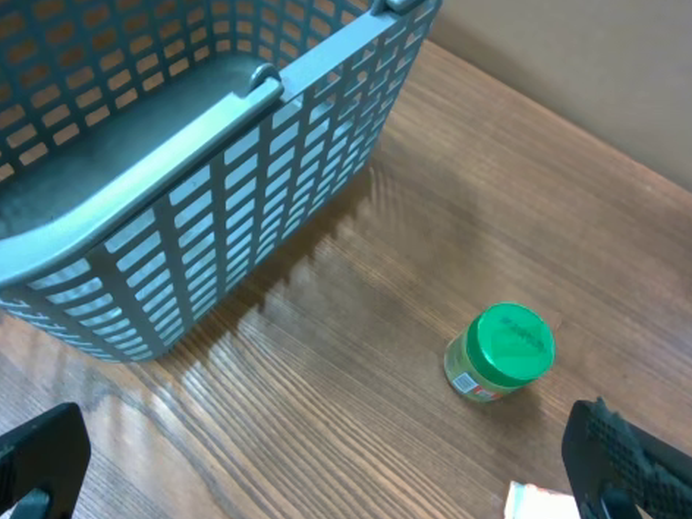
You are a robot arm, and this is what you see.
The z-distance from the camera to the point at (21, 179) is 452 mm.
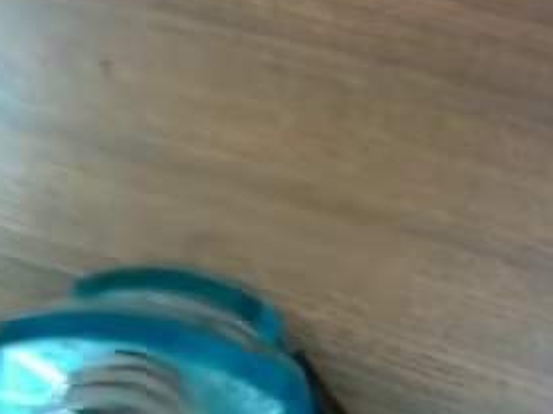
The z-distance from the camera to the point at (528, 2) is 272 mm.
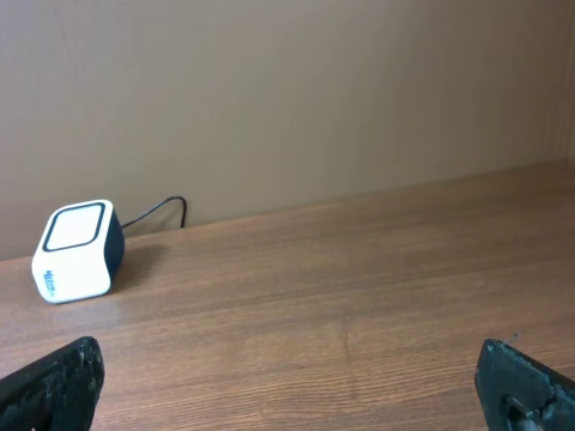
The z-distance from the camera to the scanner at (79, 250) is 475 mm.
